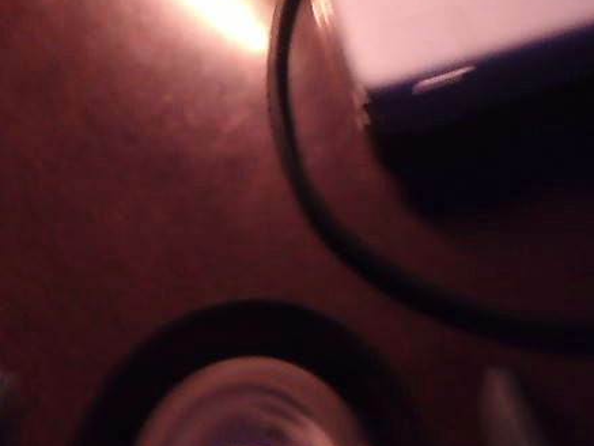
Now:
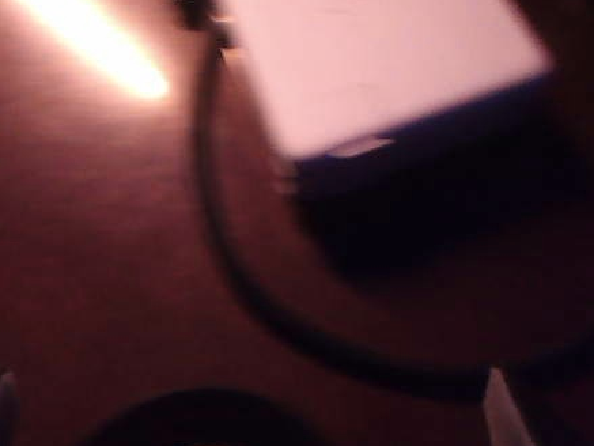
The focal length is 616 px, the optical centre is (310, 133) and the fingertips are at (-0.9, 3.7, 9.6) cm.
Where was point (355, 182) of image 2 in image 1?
[438, 118]
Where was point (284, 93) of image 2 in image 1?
[362, 19]
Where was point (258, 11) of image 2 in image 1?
out of view
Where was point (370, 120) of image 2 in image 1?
[454, 50]
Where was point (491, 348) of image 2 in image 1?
[580, 298]
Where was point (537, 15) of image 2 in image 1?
out of view
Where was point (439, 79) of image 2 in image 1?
[533, 8]
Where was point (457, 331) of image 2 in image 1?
[541, 277]
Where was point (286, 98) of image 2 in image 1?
[364, 24]
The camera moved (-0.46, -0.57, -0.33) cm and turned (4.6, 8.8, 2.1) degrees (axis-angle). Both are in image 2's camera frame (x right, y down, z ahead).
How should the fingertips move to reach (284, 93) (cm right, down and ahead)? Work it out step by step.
In image 1: (362, 19)
Lens distortion: small
Corrected for the turn = (362, 19) rotated by (-4.6, -8.8, -2.1) degrees = (264, 70)
Shift in y = 70 − 93 = -23 px
Pixels from centre = 70 − 133 = -63 px
Depth = (focal length × move down − pixels from centre × move ahead) / shift = (616 × (-0.57) − (-63) × (-0.33)) / (-23) = (-351.12 − 20.79) / (-23) = -371.91 / (-23) = 16.2 cm
Right of the camera = (x − centre x) × depth / focal length = (284 − 310) × 16.2 / 616 = -0.7 cm
Down from the camera = (y − centre y) × depth / focal length = (93 − 133) × 16.2 / 616 = -1.1 cm
Offset = (right, down, depth) − fingertips = (-0.7, -1.1, 16.2) − (-0.9, 3.7, 9.6) = (0.2, -4.8, 6.6) cm
Between the fingers? no
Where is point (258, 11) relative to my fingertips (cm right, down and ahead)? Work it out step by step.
In image 1: out of view, so can't triangulate
Depth ≈ 17.9 cm
Right of the camera = (x − centre x) × depth / focal length = (258 − 310) × 17.9 / 616 = -1.5 cm
Down from the camera = (y − centre y) × depth / focal length = (11 − 133) × 17.9 / 616 = -3.5 cm
Offset = (right, down, depth) − fingertips = (-1.5, -3.5, 17.9) − (-0.9, 3.7, 9.6) = (-0.6, -7.2, 8.3) cm
Between the fingers? no
